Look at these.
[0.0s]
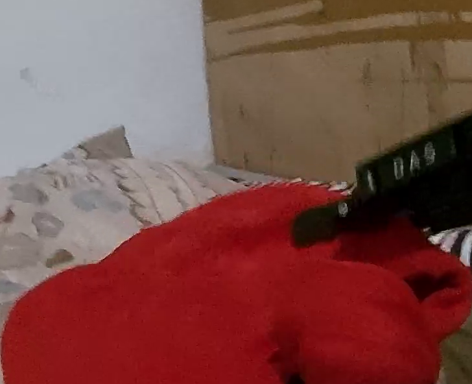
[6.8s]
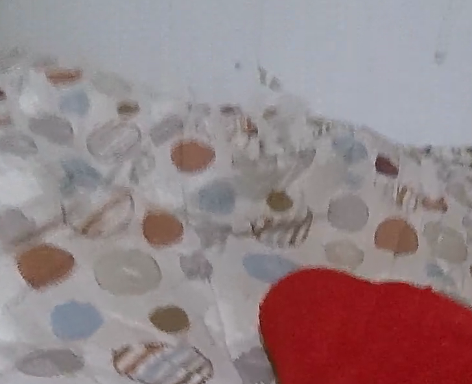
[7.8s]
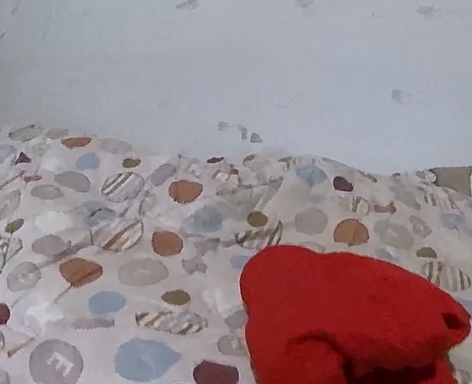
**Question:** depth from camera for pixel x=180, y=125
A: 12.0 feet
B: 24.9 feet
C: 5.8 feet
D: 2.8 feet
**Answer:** C

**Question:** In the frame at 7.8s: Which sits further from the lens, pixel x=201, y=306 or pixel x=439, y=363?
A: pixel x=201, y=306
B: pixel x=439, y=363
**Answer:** A

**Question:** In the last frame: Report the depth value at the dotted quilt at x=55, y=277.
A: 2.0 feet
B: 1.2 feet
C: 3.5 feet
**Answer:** A

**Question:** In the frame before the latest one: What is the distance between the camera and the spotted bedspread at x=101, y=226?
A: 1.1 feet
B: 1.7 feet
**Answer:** B

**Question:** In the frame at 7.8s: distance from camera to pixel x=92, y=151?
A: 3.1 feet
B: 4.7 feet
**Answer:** A

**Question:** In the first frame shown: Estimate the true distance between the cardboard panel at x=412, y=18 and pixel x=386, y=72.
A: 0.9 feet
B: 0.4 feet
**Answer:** B

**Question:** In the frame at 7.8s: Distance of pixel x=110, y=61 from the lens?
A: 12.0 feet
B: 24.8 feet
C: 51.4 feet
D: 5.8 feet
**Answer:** D

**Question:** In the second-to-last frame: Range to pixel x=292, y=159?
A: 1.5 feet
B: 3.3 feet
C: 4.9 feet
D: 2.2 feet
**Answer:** D

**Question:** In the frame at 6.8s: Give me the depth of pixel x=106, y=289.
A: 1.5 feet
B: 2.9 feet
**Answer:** A

